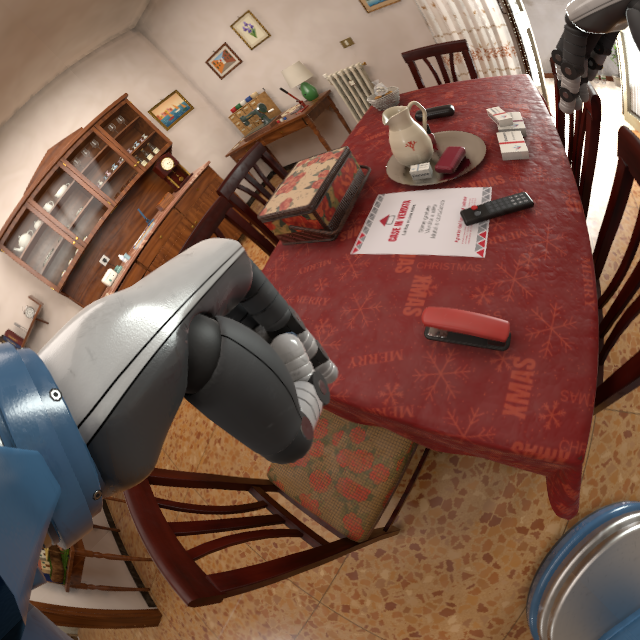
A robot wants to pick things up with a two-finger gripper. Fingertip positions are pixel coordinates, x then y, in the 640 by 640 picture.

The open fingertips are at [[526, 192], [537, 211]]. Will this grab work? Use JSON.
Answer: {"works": false, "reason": "slips"}

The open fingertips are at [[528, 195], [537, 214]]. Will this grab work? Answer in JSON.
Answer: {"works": false, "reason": "off_balance"}

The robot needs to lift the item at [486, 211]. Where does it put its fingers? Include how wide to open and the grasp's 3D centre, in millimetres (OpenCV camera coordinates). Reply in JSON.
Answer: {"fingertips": [[488, 200], [500, 222]], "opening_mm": 81, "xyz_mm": [373, -233, 502]}

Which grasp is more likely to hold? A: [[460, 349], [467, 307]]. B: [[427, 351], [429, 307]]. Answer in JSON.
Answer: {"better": "A", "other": "off_balance"}

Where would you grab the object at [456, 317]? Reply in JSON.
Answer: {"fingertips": [[464, 352], [468, 306]]}

